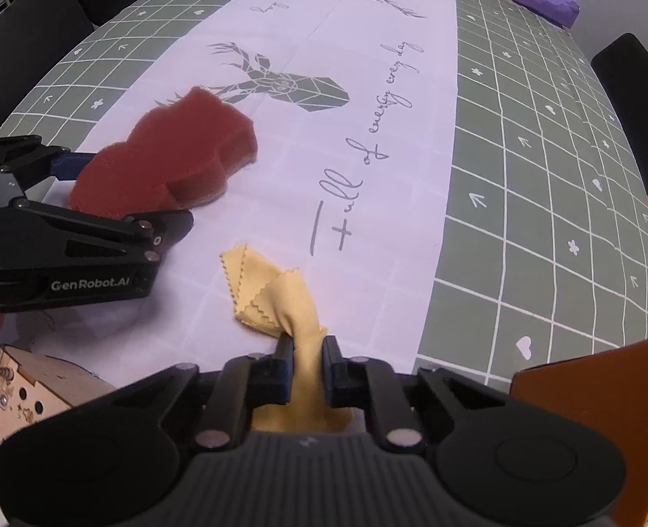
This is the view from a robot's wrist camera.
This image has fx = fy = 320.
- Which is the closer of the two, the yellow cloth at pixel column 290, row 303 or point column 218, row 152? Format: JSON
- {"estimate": "yellow cloth at pixel column 290, row 303"}
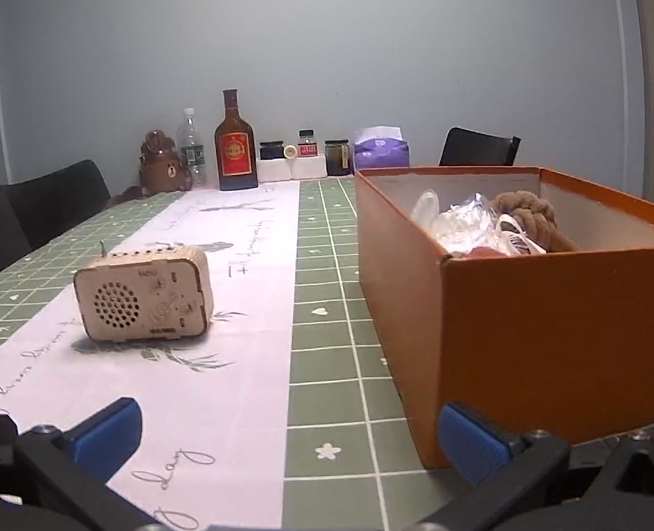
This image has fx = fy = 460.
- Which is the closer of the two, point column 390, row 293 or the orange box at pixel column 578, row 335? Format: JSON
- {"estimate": "orange box at pixel column 578, row 335"}
